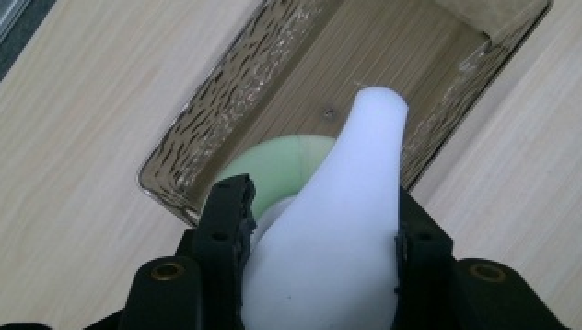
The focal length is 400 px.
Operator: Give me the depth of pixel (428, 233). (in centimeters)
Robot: That's 8.3 cm.
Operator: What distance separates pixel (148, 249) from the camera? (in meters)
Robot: Approximately 0.339 m.
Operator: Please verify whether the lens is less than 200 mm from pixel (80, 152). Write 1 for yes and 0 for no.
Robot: 0
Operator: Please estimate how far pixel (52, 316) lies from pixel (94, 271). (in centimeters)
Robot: It's about 5.7 cm.
